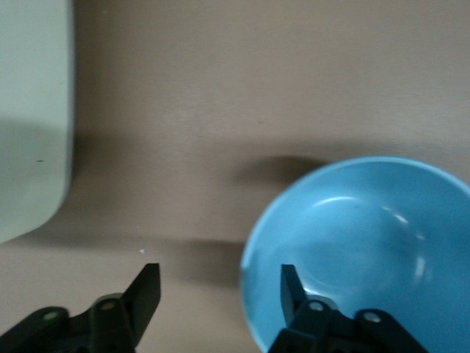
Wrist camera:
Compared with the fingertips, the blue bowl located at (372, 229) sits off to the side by 9.9cm right.
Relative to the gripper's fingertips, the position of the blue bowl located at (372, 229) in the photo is higher.
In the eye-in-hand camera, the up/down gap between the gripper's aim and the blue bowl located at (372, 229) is 2.7cm up.
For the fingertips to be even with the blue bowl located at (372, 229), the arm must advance 2.4cm.
